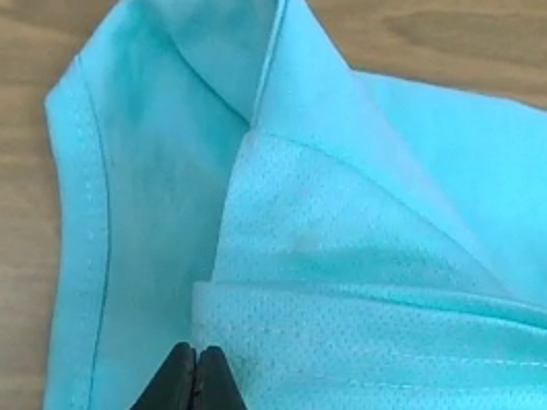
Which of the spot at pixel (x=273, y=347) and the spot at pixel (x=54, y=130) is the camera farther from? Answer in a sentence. For the spot at pixel (x=273, y=347) versus the spot at pixel (x=54, y=130), the deeper object is the spot at pixel (x=54, y=130).
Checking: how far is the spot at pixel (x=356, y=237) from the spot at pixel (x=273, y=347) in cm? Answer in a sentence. The 3D distance between the spot at pixel (x=356, y=237) and the spot at pixel (x=273, y=347) comes to 4.1 cm.
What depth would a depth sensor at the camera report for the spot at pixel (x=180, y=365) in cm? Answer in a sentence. The depth at the spot at pixel (x=180, y=365) is 13.0 cm.
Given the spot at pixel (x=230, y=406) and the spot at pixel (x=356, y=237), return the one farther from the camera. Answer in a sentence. Of the spot at pixel (x=230, y=406) and the spot at pixel (x=356, y=237), the more distant from the viewpoint is the spot at pixel (x=356, y=237).
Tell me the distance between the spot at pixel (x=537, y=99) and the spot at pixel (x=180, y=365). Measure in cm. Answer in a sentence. As the crow flies, the spot at pixel (x=537, y=99) to the spot at pixel (x=180, y=365) is 18.8 cm.
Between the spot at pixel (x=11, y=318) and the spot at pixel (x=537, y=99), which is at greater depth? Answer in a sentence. Comparing the spot at pixel (x=11, y=318) with the spot at pixel (x=537, y=99), the object at greater depth is the spot at pixel (x=537, y=99).
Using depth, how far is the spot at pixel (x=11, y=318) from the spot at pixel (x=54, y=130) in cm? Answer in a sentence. The spot at pixel (x=11, y=318) and the spot at pixel (x=54, y=130) are 5.7 cm apart.
